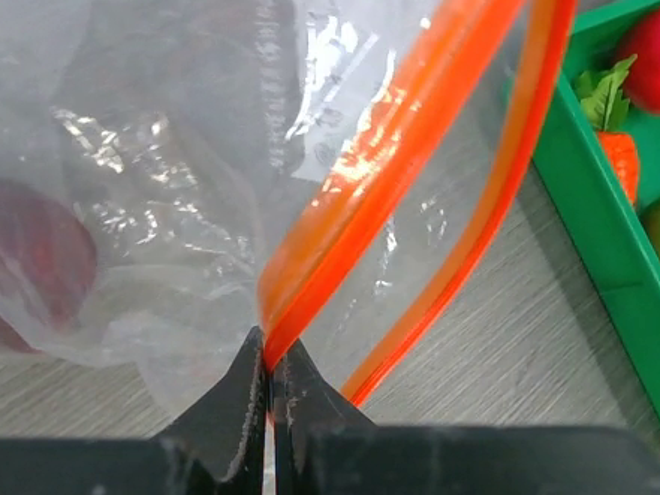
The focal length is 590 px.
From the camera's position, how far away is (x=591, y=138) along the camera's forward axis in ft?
1.31

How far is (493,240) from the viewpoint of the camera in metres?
0.43

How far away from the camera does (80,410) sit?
0.30m

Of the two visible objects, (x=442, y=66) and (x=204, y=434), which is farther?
(x=442, y=66)

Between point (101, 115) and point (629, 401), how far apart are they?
416 mm

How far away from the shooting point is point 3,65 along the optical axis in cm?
30.4

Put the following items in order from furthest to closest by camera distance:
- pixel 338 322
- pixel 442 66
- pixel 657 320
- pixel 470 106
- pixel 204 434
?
1. pixel 470 106
2. pixel 657 320
3. pixel 338 322
4. pixel 442 66
5. pixel 204 434

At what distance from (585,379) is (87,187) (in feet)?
1.19

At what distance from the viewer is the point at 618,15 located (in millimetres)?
432

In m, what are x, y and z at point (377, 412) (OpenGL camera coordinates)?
(0.029, -0.103, -0.365)

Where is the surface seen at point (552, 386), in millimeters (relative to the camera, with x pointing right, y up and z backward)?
(157, -99, -421)

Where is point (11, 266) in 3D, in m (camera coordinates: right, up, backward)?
(-0.165, -0.010, -0.293)

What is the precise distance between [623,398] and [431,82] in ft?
1.35

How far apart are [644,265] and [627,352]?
84 mm

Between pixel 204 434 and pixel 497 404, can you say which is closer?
pixel 204 434

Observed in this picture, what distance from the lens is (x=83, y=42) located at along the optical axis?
0.33 metres

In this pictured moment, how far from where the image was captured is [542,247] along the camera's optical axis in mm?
444

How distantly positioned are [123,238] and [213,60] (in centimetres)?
11.9

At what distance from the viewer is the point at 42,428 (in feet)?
0.95

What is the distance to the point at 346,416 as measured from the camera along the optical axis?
9.1cm

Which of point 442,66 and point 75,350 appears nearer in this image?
point 442,66

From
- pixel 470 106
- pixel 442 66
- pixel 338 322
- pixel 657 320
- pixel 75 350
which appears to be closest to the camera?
pixel 442 66

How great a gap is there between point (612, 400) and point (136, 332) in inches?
13.53
